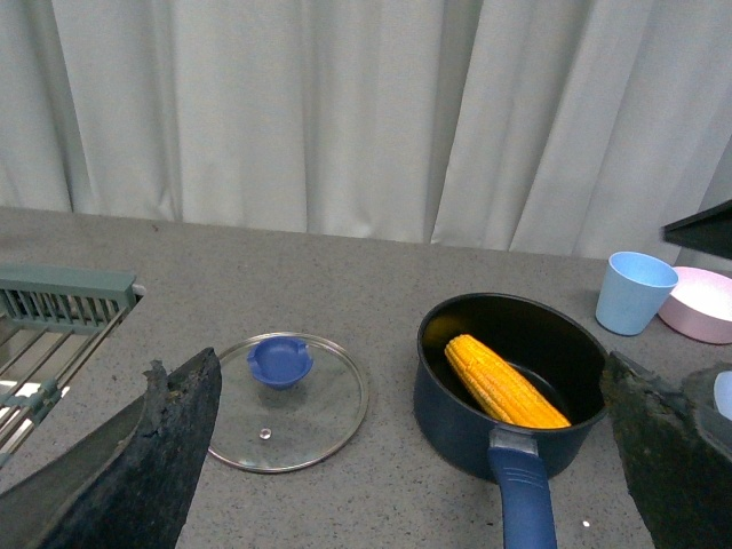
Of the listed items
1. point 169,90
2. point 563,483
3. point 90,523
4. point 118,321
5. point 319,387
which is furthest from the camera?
point 169,90

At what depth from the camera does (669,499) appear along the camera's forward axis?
0.079 meters

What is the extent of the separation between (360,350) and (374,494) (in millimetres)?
174

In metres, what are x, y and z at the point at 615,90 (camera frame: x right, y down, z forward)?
(0.315, -0.241, 0.570)

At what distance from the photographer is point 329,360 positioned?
0.491 meters

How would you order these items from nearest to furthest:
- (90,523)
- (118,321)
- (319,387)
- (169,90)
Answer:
(90,523) < (319,387) < (118,321) < (169,90)

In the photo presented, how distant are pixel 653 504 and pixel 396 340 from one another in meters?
0.448

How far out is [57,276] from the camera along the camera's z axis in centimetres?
60.0

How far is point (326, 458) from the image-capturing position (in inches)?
15.32

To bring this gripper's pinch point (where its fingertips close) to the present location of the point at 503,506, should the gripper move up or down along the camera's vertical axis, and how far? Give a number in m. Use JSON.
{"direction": "down", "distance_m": 0.119}

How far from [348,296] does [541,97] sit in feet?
1.207

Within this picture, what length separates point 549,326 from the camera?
17.68 inches

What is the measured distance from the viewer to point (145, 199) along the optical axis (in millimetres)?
725

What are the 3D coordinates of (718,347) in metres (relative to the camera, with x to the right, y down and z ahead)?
(0.437, 0.081, 0.559)

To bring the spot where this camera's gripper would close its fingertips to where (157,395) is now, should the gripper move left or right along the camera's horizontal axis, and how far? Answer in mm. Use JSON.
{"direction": "left", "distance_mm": 47}

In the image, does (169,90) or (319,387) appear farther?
(169,90)

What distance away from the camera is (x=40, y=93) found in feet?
2.142

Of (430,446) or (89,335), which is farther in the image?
(89,335)

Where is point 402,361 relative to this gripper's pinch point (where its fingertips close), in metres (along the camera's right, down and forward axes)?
(0.029, 0.069, 0.399)

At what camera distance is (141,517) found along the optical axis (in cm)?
7.0

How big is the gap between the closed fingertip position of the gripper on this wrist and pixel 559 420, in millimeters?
315

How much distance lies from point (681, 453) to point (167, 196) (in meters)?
0.776

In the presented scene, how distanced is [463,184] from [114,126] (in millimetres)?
510

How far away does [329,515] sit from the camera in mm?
350

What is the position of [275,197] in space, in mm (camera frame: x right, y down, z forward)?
(-139, -130, 699)

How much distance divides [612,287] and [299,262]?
40.9cm
